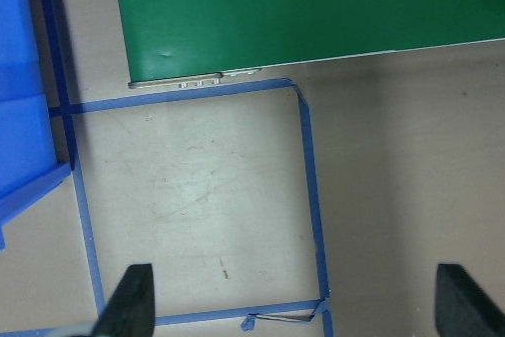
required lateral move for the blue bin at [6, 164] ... left
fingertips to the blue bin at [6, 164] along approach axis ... 21.8 centimetres
